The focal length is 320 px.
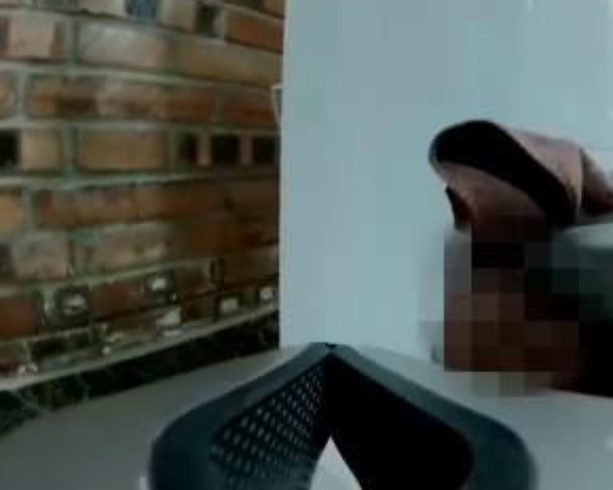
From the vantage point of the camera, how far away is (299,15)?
0.252m

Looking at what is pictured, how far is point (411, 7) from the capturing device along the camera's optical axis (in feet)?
0.578

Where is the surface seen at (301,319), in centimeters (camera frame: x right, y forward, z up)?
(-0.6, 33.1, -7.7)

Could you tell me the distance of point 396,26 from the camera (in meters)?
0.188

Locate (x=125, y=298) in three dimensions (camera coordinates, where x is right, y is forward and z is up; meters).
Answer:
(-0.227, 0.381, -0.073)

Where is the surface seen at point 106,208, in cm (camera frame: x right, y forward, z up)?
(-23.3, 34.1, 3.7)

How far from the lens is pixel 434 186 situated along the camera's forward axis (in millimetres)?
198

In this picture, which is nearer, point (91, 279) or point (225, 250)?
point (91, 279)

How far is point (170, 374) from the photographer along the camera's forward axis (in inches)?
16.94

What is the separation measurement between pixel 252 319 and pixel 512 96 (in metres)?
0.463

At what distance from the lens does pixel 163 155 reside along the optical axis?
0.369 m

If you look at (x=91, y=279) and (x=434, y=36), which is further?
(x=91, y=279)

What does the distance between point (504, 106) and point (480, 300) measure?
0.372ft

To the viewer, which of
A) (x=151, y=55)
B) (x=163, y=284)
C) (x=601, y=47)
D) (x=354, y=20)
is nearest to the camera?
(x=601, y=47)

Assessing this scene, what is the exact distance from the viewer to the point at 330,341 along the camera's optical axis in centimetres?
30.5

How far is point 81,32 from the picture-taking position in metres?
0.262

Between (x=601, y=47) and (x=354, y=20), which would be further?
(x=354, y=20)

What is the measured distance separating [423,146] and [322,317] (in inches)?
7.27

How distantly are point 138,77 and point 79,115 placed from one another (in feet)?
0.268

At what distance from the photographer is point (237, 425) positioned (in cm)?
7.1

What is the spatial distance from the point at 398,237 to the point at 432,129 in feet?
0.263

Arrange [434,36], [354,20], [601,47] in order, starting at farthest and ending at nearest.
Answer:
[354,20] > [434,36] > [601,47]

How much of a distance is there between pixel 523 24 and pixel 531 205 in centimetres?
11.8
